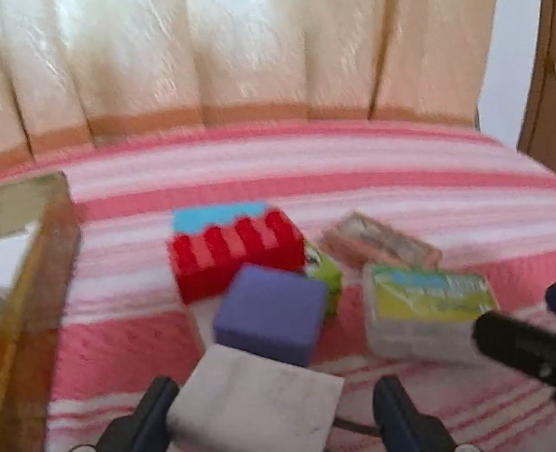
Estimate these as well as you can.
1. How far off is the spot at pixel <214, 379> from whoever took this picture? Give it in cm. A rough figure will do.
Its depth is about 10 cm.
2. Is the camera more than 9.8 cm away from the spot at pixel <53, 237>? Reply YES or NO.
YES
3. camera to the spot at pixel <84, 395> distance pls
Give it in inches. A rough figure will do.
About 6 in.
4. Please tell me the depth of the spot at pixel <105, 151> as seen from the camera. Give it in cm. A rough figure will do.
44 cm.
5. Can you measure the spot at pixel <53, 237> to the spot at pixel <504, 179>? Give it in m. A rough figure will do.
It's about 0.53 m.
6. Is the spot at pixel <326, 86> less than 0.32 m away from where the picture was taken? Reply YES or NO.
NO
